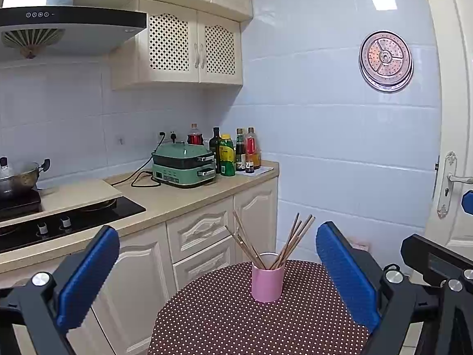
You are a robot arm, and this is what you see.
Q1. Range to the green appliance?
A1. In this image, the depth of the green appliance is roughly 1243 millimeters.

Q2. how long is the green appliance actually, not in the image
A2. The span of the green appliance along its longest direction is 352 millimeters.

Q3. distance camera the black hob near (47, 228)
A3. From the viewpoint of this photo, the black hob near (47, 228) is 759 millimeters away.

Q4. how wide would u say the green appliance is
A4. The physical width of the green appliance comes out to 236 millimeters.

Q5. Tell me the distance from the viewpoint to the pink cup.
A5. The depth of the pink cup is 544 millimeters.

